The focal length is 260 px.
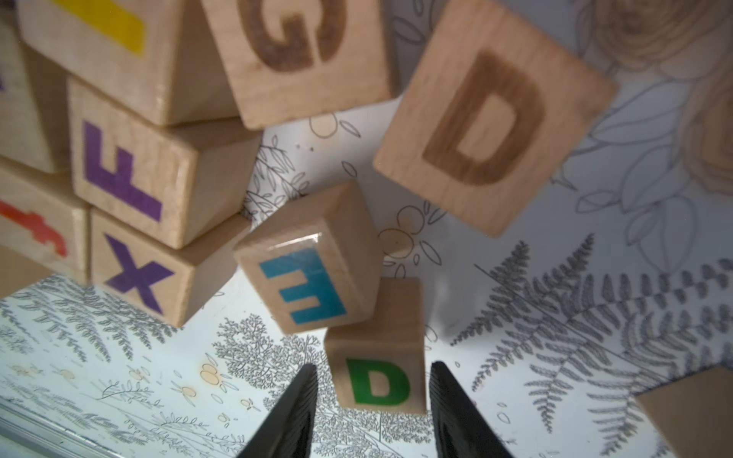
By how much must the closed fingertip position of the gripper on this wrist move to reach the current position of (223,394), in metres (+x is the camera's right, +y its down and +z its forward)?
(-0.084, 0.036, 0.050)

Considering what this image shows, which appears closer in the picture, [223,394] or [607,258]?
[607,258]

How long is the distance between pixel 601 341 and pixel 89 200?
0.161m

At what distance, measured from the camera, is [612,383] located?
99 millimetres

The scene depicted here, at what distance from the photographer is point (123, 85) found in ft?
0.163

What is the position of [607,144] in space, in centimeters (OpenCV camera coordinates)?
(6.1, -2.1, 6.6)

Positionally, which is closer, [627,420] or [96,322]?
[627,420]

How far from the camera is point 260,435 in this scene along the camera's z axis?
0.212 ft

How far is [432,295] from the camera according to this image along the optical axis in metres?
0.094

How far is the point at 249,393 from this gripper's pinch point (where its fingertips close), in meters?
0.088

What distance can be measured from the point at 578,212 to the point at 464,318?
4.9 cm

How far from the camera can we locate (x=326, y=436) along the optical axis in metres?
0.147

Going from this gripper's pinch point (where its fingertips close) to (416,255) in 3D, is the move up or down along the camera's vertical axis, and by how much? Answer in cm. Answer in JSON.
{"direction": "up", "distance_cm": 4.3}

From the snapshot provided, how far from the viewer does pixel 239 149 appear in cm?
7.0

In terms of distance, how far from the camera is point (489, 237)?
0.082 meters

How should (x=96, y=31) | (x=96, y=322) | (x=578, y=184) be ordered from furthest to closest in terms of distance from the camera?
(x=96, y=322), (x=578, y=184), (x=96, y=31)

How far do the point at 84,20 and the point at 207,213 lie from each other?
40 mm

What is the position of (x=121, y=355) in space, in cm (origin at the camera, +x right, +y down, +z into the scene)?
(-14.0, 6.6, 14.5)

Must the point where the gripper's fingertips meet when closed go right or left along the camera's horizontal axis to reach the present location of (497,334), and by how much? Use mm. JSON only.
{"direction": "right", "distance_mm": 48}

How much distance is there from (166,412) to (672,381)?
261mm

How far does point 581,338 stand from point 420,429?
3.38 inches

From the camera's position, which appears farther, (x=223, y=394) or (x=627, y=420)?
(x=223, y=394)

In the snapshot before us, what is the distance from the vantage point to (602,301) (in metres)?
0.085

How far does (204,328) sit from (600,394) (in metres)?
0.173

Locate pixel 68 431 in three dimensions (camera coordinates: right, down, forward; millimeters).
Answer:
(-241, 149, 205)

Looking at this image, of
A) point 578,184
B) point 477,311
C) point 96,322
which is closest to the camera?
point 578,184

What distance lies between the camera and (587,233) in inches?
3.01
